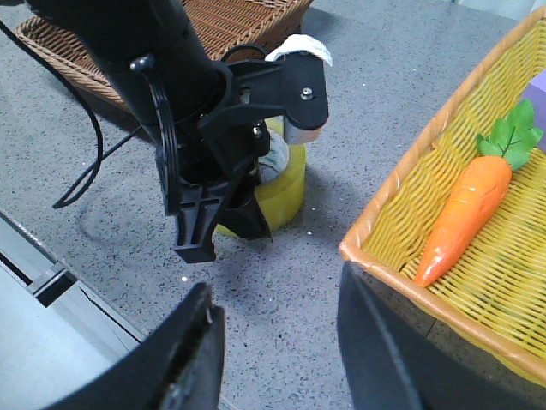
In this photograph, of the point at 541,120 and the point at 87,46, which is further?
the point at 541,120

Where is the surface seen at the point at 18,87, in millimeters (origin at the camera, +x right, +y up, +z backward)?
(-317, 147, -525)

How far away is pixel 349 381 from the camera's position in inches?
4.16

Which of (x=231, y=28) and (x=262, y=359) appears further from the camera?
(x=231, y=28)

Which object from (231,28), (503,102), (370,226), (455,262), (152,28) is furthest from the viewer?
(231,28)

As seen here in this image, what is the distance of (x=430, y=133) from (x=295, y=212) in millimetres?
134

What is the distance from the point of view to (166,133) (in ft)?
0.731

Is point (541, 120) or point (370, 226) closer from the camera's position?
point (370, 226)

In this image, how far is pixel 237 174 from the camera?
0.888ft

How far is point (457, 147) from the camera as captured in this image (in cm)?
38.6

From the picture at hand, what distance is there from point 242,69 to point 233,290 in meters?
0.170

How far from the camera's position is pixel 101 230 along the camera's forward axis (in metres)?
0.381

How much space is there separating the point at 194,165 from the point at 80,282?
16.5 centimetres

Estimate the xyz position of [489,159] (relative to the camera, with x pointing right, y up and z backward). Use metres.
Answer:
(0.183, 0.038, -0.361)

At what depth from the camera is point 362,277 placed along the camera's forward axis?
1.123 ft

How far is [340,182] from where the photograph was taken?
0.411m

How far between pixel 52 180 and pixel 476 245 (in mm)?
395

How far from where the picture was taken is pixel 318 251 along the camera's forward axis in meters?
0.360

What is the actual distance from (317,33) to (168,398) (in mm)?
594

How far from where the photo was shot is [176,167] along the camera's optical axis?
0.228 metres

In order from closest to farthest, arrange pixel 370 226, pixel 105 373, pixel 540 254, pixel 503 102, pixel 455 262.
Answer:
pixel 105 373 → pixel 370 226 → pixel 455 262 → pixel 540 254 → pixel 503 102

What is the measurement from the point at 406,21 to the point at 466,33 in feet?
0.272

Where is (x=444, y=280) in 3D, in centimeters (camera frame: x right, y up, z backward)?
(13.1, -5.7, -32.8)
